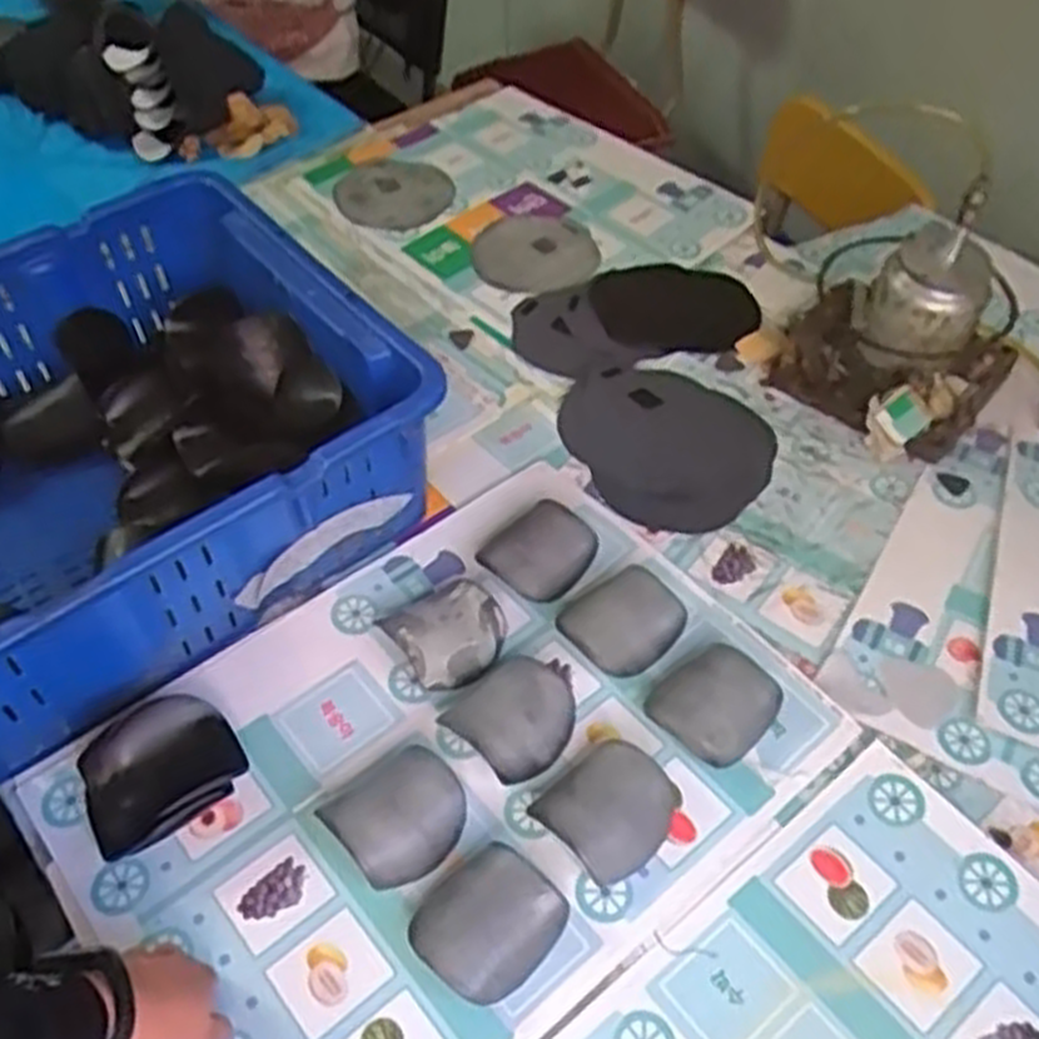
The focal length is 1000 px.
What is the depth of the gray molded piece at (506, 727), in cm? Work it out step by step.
Endpoints: (566, 667), (482, 757)
Physical size ≈ 9.6 cm
Size in pixels = √((566 − 482)² + (757 − 667)²) = 123 px
Distance from the camera = focal length × physical size ÷ size in pixels = 1000 × 9.6 ÷ 123 = 78.0 cm
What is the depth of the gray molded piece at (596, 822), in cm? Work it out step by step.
Endpoints: (571, 850), (658, 765)
Physical size ≈ 8.9 cm
Size in pixels = √((658 − 571)² + (850 − 765)²) = 122 px
Distance from the camera = focal length × physical size ÷ size in pixels = 1000 × 8.9 ÷ 122 = 73.0 cm
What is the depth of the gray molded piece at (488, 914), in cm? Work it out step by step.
Endpoints: (437, 976), (541, 872)
Physical size ≈ 9.9 cm
Size in pixels = √((541 − 437)² + (976 − 872)²) = 147 px
Distance from the camera = focal length × physical size ÷ size in pixels = 1000 × 9.9 ÷ 147 = 67.3 cm
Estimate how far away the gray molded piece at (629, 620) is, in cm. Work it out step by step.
Endpoints: (664, 584), (589, 659)
Physical size ≈ 8.9 cm
Size in pixels = √((664 − 589)² + (659 − 584)²) = 106 px
Distance from the camera = focal length × physical size ÷ size in pixels = 1000 × 8.9 ÷ 106 = 84.0 cm
